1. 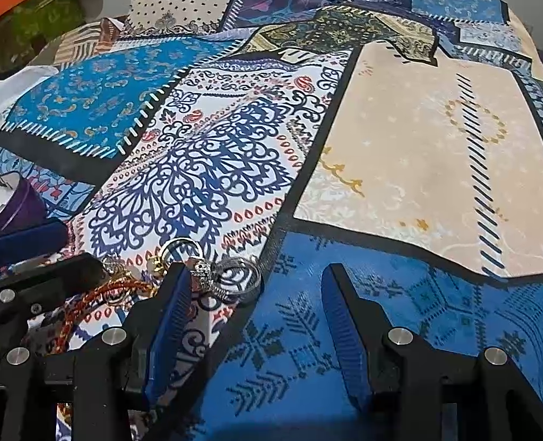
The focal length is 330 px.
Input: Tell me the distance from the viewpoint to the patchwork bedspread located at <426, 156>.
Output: 18.2cm from the camera.
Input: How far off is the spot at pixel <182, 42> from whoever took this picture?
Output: It's roughly 39.7cm from the lens.
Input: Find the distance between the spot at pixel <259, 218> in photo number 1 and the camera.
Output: Somewhere near 15.2cm.
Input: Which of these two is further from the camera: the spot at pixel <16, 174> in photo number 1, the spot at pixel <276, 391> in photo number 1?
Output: the spot at pixel <16, 174> in photo number 1
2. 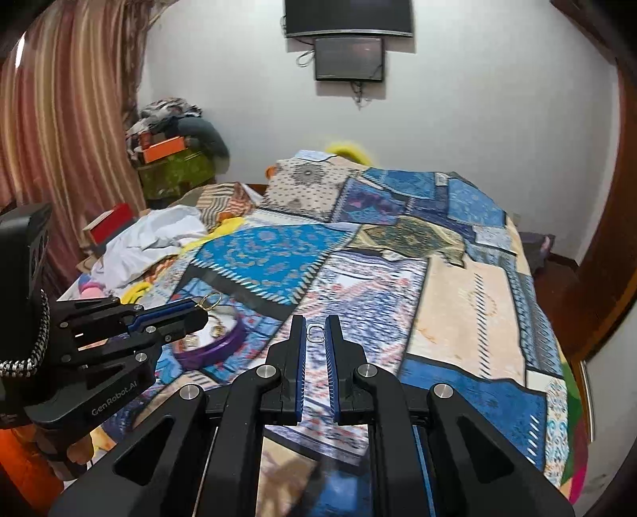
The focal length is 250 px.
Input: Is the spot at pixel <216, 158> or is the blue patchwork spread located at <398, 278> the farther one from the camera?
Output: The spot at pixel <216, 158>, it's more distant.
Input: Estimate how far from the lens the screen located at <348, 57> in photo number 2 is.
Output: Approximately 98.1cm.
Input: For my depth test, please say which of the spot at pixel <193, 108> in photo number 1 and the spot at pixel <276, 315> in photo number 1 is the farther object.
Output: The spot at pixel <193, 108> in photo number 1.
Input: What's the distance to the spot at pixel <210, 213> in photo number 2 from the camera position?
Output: Around 100.3cm.
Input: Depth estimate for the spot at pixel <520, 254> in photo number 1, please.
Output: 13.4cm or so.
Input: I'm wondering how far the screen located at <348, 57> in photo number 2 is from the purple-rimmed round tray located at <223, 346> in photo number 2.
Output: Roughly 144.9cm.
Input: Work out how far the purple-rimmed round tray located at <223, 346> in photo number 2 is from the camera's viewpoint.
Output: About 26.0cm from the camera.
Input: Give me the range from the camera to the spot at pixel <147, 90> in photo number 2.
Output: 138.5cm.
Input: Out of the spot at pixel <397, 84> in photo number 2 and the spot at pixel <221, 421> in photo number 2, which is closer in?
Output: Should be the spot at pixel <221, 421> in photo number 2.
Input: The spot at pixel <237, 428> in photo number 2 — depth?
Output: Estimated at 5.3cm.
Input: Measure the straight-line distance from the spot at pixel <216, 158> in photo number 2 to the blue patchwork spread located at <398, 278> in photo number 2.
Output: The distance is about 180.4cm.
